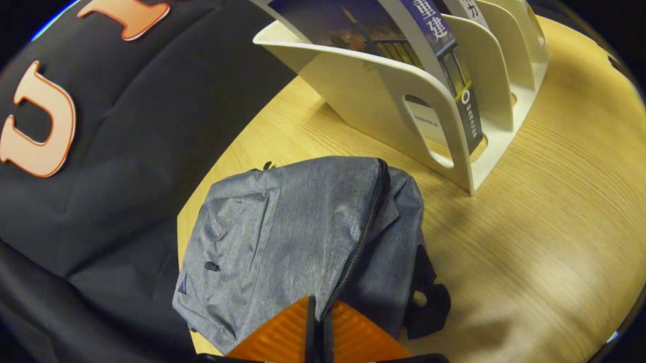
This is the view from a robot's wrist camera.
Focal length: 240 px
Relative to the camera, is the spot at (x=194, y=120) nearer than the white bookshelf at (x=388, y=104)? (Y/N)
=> N
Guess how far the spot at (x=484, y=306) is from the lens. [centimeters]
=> around 13.2 centimeters
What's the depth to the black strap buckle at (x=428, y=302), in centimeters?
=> around 14.7 centimeters
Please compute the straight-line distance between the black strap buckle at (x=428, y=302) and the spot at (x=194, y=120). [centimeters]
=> around 59.1 centimeters
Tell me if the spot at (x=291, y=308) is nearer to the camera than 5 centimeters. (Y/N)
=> N
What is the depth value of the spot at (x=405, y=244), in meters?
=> around 0.170 meters
